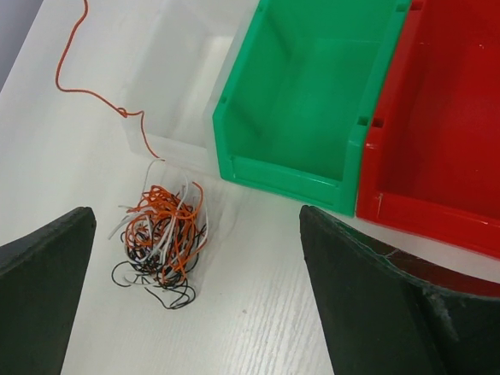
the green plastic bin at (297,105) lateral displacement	right by 3.8 inches
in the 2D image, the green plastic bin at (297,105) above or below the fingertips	above
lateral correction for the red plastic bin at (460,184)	right by 7.7 inches
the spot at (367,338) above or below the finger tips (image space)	below
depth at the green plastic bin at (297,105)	14.1 inches
